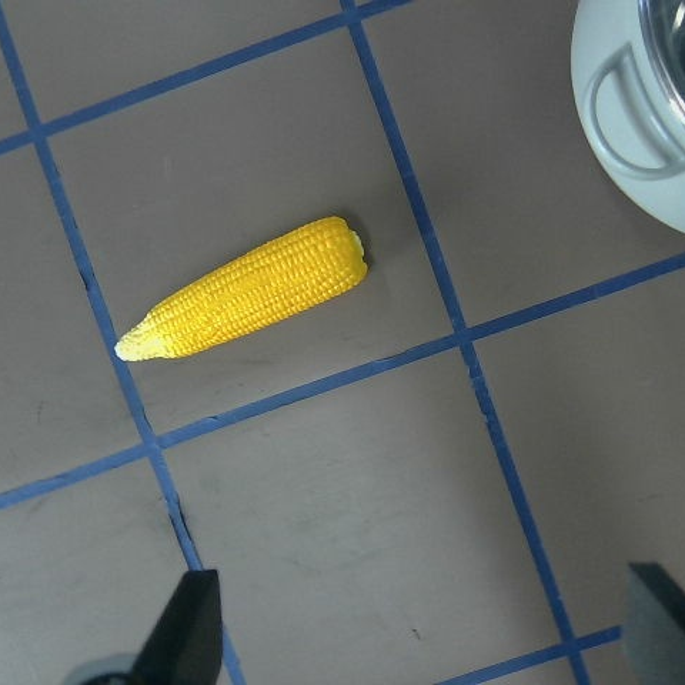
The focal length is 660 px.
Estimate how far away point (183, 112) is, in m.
0.468
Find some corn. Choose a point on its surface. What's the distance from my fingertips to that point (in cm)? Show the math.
Where the fingertips would meet: pixel (416, 581), depth ≈ 16.0 cm
Corn: pixel (306, 267), depth ≈ 42.6 cm
Forward = object depth - fingertip depth = 42.6 - 16.0 = 26.6 cm
Right of the fingertips ≈ -5.1 cm
Down from the fingertips ≈ -10.6 cm
Straight-line distance = √(forward² + right² + down²) = √(26.6² + (-5.1)² + (-10.6)²) = 29.1 cm
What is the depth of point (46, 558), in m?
0.489
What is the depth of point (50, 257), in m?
0.478
